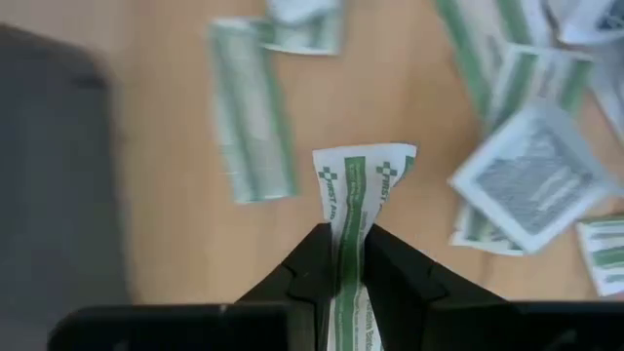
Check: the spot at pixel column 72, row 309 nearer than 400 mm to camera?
Yes.
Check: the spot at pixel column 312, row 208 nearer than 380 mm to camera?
Yes.
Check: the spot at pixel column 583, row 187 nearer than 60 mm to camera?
No.
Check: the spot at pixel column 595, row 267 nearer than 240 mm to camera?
Yes.
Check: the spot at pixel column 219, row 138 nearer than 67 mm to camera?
No.
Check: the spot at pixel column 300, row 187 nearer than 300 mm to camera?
Yes.
